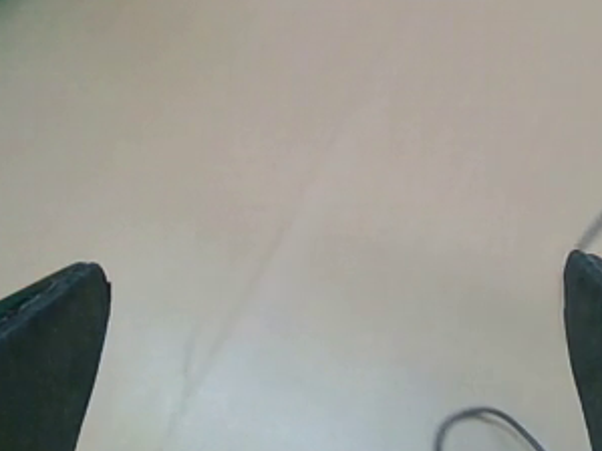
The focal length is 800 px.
I want to know how far the point at (194, 272) is from the camera.

31.5 cm

How distant is the point at (298, 129) from the point at (244, 7)?

8.3 cm

Is the point at (244, 7) out past 55 cm from the camera? Write 1 for yes and 0 for no.

0

Depth of the point at (69, 311) from the viewer?

13.4 cm

How far apart, point to point, are the point at (349, 317) and the point at (133, 379)?

8.2 cm

Looking at this photo, what's the depth of the point at (349, 317)?

28.9 cm

what is distance of the point at (298, 129) to the camera

33.7 cm

